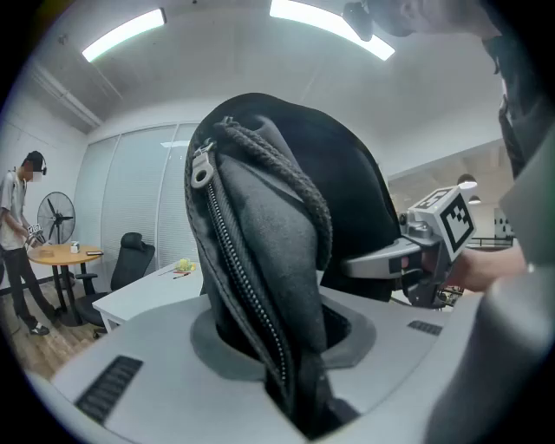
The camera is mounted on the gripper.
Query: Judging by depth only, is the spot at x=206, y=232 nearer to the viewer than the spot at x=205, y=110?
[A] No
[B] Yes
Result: B
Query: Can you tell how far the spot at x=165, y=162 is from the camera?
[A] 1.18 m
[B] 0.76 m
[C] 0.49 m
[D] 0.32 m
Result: A
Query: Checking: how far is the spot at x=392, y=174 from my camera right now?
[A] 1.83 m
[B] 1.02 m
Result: A
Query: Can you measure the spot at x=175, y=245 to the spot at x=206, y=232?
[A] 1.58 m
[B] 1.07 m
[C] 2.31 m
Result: A
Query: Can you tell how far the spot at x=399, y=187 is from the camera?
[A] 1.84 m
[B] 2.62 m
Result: A
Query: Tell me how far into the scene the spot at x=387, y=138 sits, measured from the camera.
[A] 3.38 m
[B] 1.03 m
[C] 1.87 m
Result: C
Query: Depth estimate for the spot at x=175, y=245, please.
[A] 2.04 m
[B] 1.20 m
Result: B
